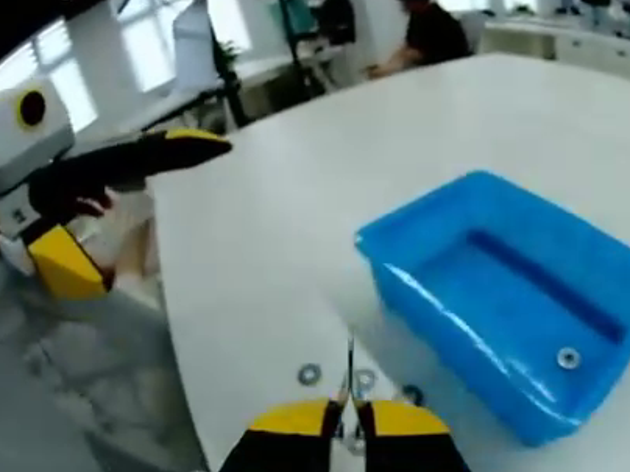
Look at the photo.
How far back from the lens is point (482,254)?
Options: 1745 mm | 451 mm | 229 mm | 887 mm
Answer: 229 mm
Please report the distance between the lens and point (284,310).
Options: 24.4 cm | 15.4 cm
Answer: 24.4 cm
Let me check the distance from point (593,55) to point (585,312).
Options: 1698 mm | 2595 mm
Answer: 2595 mm
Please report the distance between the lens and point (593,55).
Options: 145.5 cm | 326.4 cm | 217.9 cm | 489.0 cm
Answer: 145.5 cm
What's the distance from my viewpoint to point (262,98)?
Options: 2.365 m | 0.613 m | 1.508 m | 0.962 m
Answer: 2.365 m
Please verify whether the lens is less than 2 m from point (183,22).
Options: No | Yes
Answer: Yes
